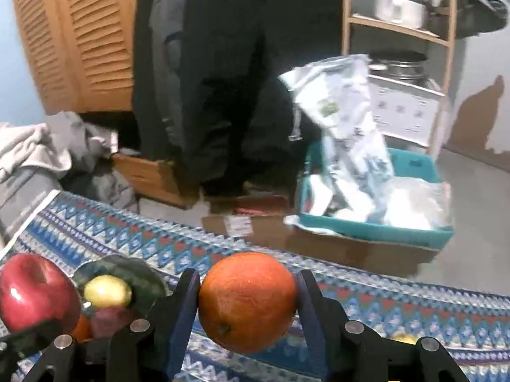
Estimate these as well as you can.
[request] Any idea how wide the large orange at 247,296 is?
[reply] about 4.0 cm
